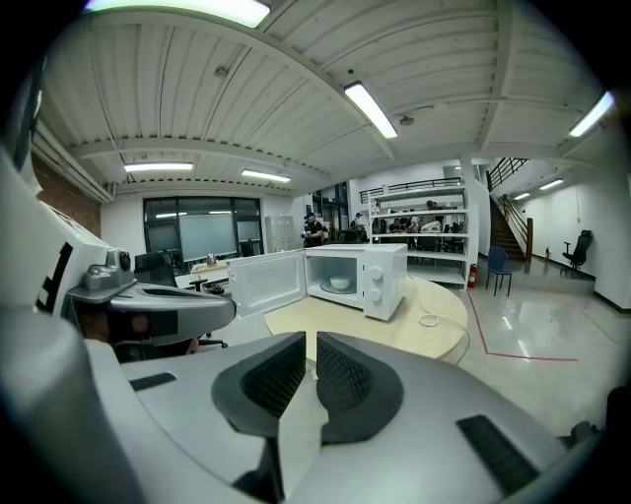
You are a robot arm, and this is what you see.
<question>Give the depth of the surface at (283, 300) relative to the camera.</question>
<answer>Approximately 69.1 centimetres</answer>
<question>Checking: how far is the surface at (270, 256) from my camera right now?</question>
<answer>Approximately 64.1 centimetres</answer>
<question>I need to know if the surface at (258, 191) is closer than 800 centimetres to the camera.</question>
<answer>Yes</answer>
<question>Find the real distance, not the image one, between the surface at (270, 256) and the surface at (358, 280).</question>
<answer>Approximately 38.1 centimetres</answer>
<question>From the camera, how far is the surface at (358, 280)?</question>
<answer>Approximately 56.7 centimetres</answer>
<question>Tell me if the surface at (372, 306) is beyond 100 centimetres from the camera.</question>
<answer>No</answer>
